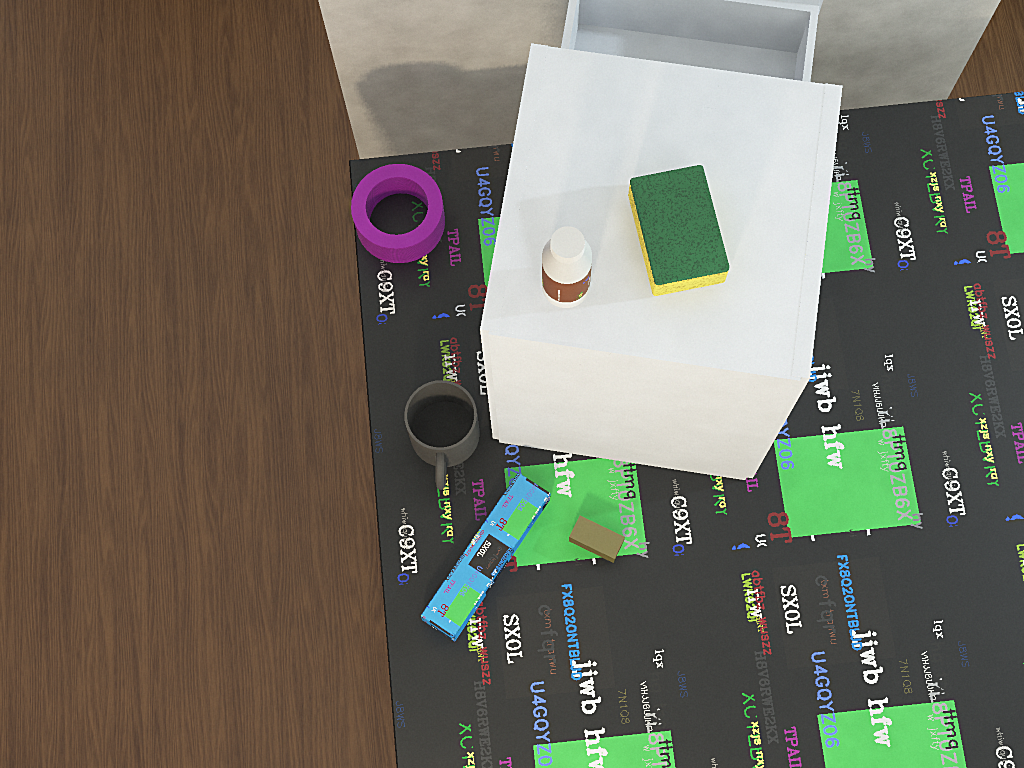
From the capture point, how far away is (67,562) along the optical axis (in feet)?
8.525

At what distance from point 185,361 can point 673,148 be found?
1448 mm

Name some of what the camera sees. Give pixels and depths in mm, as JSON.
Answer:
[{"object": "box", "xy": [486, 557], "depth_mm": 1718}]

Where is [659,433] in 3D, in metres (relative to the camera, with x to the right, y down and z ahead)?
(0.160, 0.054, 1.645)

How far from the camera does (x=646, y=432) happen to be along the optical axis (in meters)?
1.650

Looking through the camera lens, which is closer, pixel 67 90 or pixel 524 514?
pixel 524 514

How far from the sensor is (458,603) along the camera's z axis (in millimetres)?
1703

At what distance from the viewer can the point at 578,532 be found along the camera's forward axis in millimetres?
1735

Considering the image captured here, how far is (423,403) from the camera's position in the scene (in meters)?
1.784

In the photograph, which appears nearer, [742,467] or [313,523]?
[742,467]

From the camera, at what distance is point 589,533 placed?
1.735 metres

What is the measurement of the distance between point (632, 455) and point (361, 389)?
1014 millimetres

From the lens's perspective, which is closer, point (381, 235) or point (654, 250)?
point (654, 250)

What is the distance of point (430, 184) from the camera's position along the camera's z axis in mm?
1841

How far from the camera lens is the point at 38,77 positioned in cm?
287.2

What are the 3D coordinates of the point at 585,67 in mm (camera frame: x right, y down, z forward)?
(72, -312, 1496)

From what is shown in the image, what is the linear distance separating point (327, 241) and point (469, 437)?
112.8 cm

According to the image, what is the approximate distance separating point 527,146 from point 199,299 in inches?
54.78
